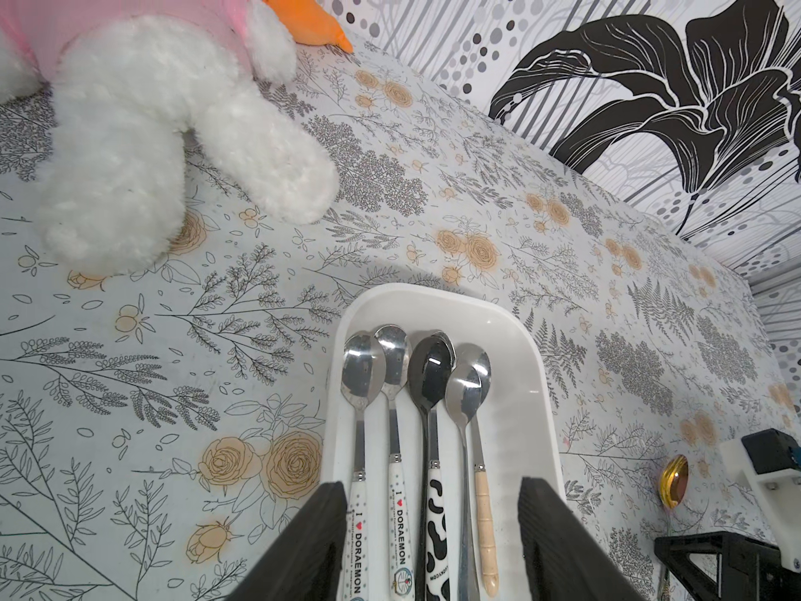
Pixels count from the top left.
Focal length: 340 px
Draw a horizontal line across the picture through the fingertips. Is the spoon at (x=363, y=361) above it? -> yes
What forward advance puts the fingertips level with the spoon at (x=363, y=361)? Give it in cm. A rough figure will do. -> roughly 14 cm
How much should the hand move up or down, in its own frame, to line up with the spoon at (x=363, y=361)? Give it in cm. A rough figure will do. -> down by 6 cm
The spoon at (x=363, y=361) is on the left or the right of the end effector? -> left
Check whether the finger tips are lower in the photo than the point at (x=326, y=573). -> no
